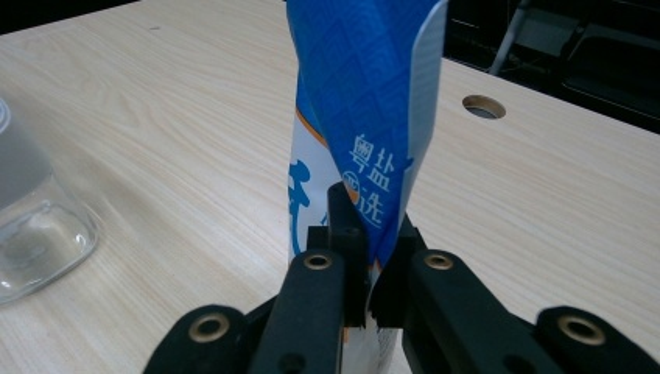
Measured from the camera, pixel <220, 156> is 30.5 cm away.
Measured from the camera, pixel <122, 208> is 25.9 cm away.
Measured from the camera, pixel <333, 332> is 5.2 cm away.
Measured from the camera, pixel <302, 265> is 7.0 cm away.
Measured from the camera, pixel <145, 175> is 28.4 cm away.
